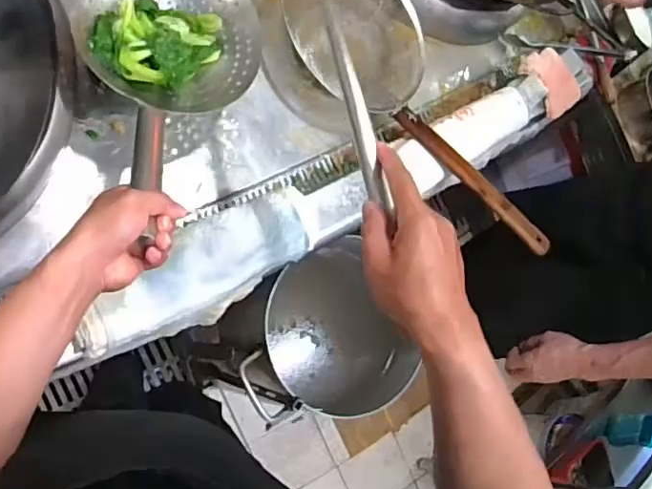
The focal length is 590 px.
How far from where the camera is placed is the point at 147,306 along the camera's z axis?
26.35 inches

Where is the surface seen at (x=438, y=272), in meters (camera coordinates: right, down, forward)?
(0.095, 0.026, 0.490)

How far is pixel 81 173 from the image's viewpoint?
0.760m

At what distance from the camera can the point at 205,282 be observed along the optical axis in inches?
27.75

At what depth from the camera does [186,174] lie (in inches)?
32.18

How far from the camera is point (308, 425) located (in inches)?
62.95

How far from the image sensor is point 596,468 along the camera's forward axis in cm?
129.6

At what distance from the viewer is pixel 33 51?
57.9cm

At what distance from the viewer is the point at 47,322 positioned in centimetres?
43.8

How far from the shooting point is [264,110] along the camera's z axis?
2.951 ft
